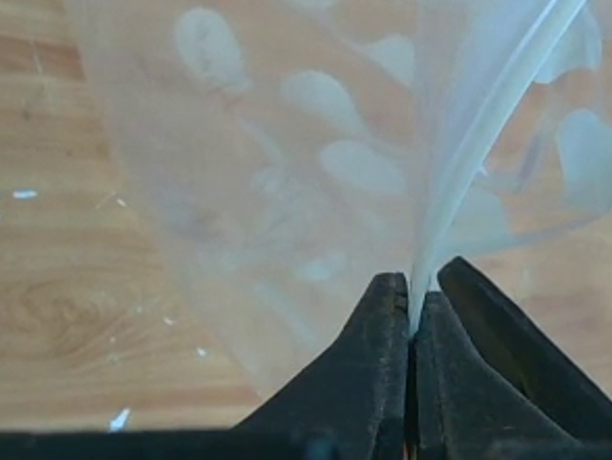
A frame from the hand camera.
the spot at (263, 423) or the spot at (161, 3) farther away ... The spot at (161, 3)
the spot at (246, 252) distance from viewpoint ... 15 inches
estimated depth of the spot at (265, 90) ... 14 inches
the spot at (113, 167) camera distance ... 14 inches
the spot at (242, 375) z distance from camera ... 15 inches
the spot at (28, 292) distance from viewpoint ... 13 inches
